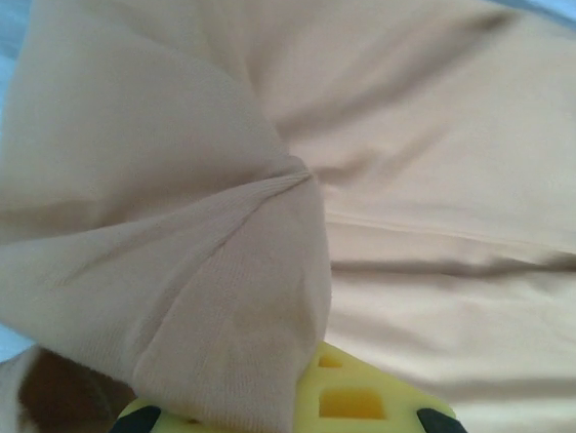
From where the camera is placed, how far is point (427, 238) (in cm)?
19.1

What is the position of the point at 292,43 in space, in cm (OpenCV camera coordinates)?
(0.2, -6.7, 15.6)

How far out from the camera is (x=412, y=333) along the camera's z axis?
0.671ft

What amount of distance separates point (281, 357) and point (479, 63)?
16.0cm

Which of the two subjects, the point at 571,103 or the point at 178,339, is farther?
the point at 571,103

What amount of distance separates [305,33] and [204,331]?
0.426 feet

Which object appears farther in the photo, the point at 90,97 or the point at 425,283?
the point at 425,283

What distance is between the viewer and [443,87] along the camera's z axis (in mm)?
172

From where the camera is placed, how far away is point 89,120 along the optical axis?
5.28 inches

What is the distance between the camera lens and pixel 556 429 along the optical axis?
23.7cm

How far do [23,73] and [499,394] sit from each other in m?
0.270

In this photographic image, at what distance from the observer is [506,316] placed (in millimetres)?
211

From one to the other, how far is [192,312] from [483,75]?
6.52 inches

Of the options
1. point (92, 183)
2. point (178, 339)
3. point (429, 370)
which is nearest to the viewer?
point (178, 339)

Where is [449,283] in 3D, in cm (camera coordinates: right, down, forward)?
(8.0, 3.3, 20.0)

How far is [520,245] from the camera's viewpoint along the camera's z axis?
0.201 metres

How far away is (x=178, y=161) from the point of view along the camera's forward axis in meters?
0.133
